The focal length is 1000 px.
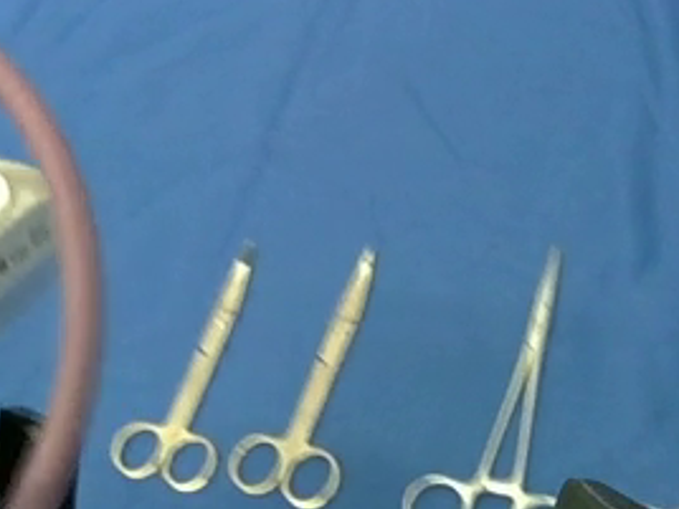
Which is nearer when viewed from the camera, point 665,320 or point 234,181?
point 665,320

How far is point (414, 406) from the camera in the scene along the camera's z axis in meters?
0.45

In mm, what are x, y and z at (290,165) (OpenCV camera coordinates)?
(-27, -47, 550)

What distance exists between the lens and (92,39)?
649 millimetres

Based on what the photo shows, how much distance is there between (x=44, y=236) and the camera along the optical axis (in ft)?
0.77

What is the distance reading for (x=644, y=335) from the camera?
44.6 cm

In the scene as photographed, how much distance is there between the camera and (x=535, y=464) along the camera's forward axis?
422 millimetres

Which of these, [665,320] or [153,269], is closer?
[665,320]

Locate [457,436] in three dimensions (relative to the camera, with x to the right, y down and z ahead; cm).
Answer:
(5.1, 8.0, 43.6)

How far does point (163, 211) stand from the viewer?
0.55 m

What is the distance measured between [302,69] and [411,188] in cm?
11.6

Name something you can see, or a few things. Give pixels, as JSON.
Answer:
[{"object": "purple cable", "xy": [79, 262]}]

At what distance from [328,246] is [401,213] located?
4.1cm

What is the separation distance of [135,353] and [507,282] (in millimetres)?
187

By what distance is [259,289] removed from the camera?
1.659 feet

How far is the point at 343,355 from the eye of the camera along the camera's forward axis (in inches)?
18.61
